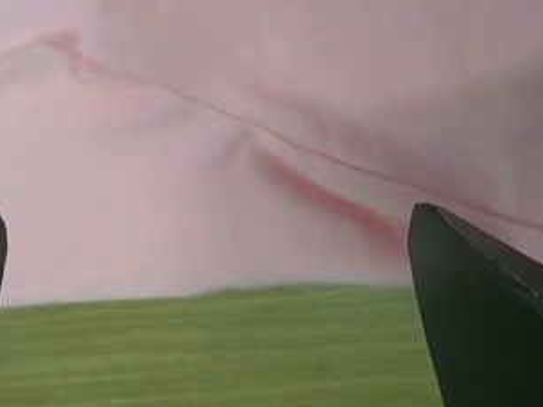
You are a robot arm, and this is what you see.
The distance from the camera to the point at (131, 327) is 0.30 m.
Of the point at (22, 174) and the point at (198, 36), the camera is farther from the point at (22, 174).
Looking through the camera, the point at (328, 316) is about 0.25 m away.
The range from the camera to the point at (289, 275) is 0.25 m.
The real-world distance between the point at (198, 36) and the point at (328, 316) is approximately 0.11 m.
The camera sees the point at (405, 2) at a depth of 0.20 m.
